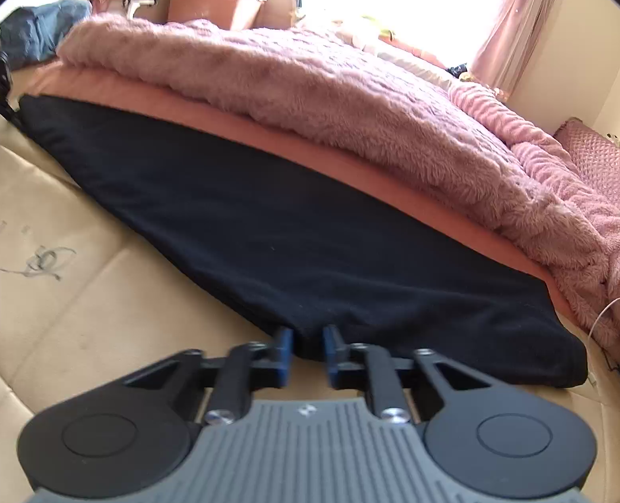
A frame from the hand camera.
Out of the point at (401, 57) and the point at (466, 452), which is closer in?
Options: the point at (401, 57) | the point at (466, 452)
the point at (466, 452)
Distance from camera: which is greater, the point at (205, 25) or the point at (298, 72)?
Options: the point at (298, 72) | the point at (205, 25)
the point at (205, 25)
In three-dimensional space, how far apart are the point at (205, 25) and the point at (401, 57)?
Options: 287.7 cm | 551.9 cm | 150.0 cm | 1058.9 cm
150.0 cm
What is the depth value of the point at (175, 271)?
Options: 129.6 cm | 36.2 cm | 68.5 cm | 19.1 cm
19.1 cm
